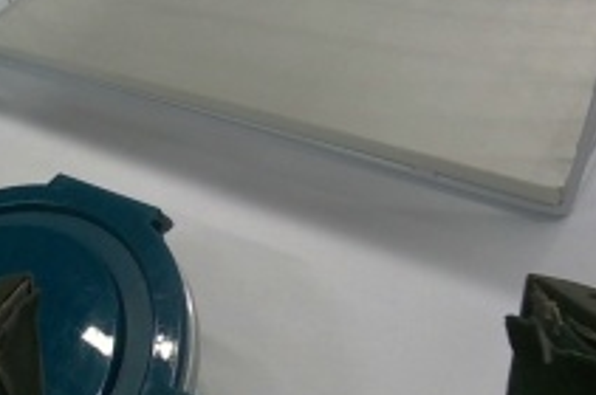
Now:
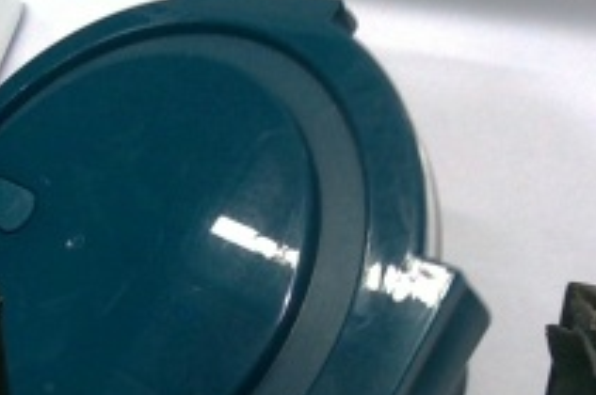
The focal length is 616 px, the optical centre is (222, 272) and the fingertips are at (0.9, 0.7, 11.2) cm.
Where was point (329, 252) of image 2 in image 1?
[124, 376]
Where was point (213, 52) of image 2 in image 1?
[70, 230]
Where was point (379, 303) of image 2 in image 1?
out of view
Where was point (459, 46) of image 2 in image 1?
[258, 233]
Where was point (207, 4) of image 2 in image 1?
[73, 195]
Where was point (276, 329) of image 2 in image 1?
out of view
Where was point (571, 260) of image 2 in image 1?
out of view
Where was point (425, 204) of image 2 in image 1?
[185, 354]
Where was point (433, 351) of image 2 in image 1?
out of view
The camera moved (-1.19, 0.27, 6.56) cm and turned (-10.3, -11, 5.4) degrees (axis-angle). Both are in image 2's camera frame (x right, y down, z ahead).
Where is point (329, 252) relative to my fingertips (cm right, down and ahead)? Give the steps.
In image 1: (124, 376)
Lens distortion: small
Corrected for the turn = (124, 376) rotated by (10.3, 11, -5.4) degrees = (249, 267)
Shift in x = 249 - 329 = -80 px
Pixels from centre = 249 - 222 = 27 px
Depth = (focal length × move right - pixels from centre × move ahead) / shift = (616 × (-1.19) - 27 × 6.56) / (-80) = (-733.04 - 177.12) / (-80) = -910.16 / (-80) = 11.4 cm
Right of the camera = (x - centre x) × depth / focal length = (329 - 222) × 11.4 / 616 = 2.0 cm
Down from the camera = (y - centre y) × depth / focal length = (252 - 272) × 11.4 / 616 = -0.4 cm
Offset = (right, down, depth) - fingertips = (2.0, -0.4, 11.4) - (0.9, 0.7, 11.2) = (1.1, -1.1, 0.2) cm
Would the fingertips close on that exact spot? yes
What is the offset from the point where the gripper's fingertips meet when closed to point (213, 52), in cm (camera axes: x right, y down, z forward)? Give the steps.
In image 1: (70, 230)
Lens distortion: small
Corrected for the turn = (70, 230) rotated by (10.3, 11, -5.4) degrees = (180, 128)
Shift in y = 128 - 52 = 76 px
Pixels from centre = 128 - 272 = -144 px
Depth = (focal length × move down - pixels from centre × move ahead) / shift = (616 × 0.27 - (-144) × 6.56) / 76 = (166.32 - (-944.64)) / 76 = 1110.96 / 76 = 14.6 cm
Right of the camera = (x - centre x) × depth / focal length = (213 - 222) × 14.6 / 616 = -0.2 cm
Down from the camera = (y - centre y) × depth / focal length = (52 - 272) × 14.6 / 616 = -5.2 cm
Offset = (right, down, depth) - fingertips = (-0.2, -5.2, 14.6) - (0.9, 0.7, 11.2) = (-1.1, -5.9, 3.4) cm
Would the fingertips close on that exact spot? no
